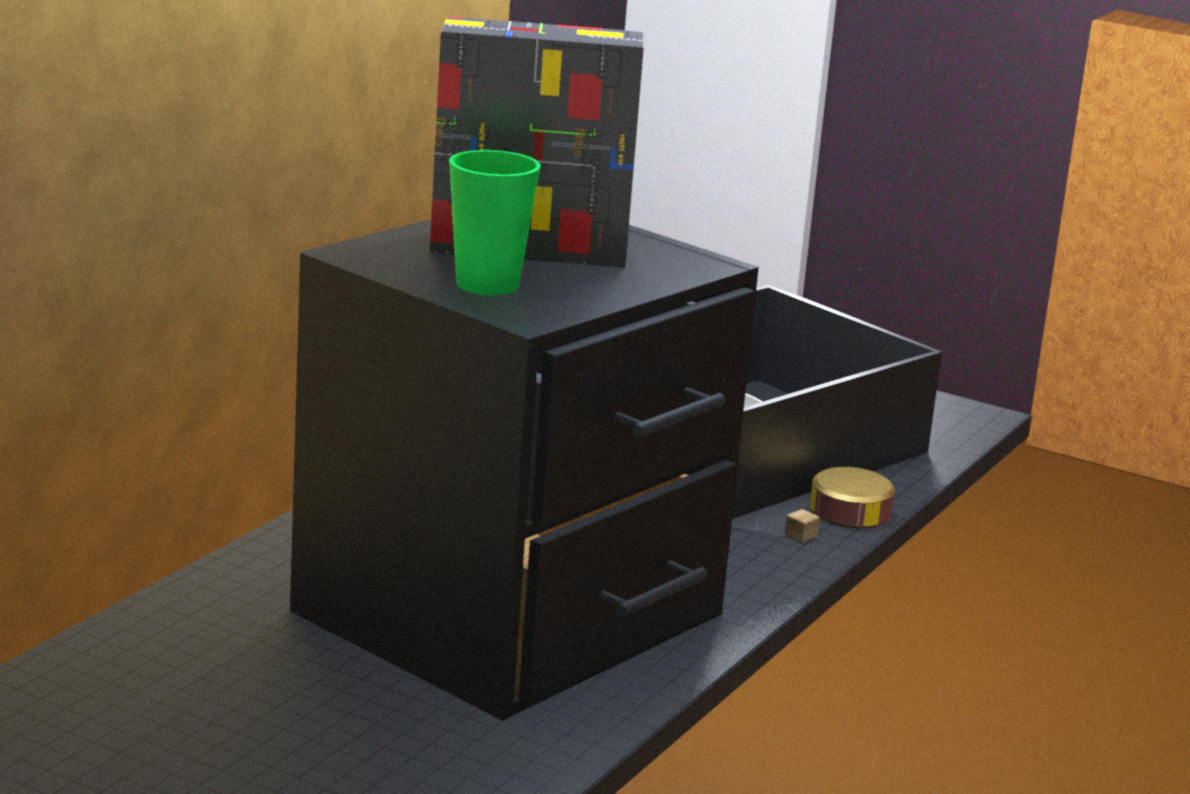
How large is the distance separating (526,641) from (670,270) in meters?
0.346

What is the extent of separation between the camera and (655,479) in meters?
1.974

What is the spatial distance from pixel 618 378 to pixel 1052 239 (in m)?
3.005

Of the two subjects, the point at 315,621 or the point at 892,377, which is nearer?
the point at 315,621

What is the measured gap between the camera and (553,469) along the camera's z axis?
185.9 centimetres

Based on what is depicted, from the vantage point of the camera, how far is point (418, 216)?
2834mm

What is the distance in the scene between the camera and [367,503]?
1.978 m

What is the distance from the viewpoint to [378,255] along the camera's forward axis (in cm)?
197.1

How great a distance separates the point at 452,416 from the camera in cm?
188.1

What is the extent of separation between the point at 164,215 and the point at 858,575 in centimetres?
81.0

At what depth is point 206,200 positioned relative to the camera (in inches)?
96.63

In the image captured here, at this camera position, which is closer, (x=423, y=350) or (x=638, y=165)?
(x=423, y=350)

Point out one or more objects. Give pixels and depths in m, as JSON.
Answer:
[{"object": "can", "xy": [852, 497], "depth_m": 2.336}, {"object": "box", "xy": [548, 121], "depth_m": 1.943}]

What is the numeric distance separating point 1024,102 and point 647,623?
290.2 centimetres

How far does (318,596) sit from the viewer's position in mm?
2052

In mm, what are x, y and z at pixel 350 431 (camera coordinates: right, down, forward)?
(-210, 30, 1970)

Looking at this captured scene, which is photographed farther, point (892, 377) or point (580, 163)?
point (892, 377)

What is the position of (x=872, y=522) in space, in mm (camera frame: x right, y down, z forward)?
(284, 129, 2347)
